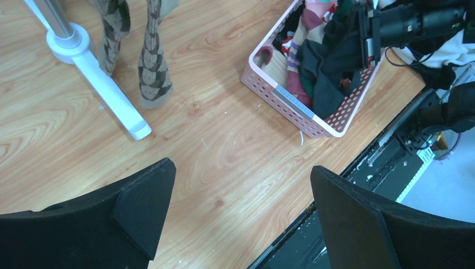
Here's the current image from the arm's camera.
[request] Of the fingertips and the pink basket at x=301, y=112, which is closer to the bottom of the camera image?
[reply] The fingertips are closer to the bottom edge than the pink basket at x=301, y=112.
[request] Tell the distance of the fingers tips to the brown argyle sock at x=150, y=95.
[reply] 26.5cm, roughly.
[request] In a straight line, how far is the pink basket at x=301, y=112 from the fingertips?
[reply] It's 28.5cm.
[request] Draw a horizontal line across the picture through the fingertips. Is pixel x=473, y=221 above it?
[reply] No.
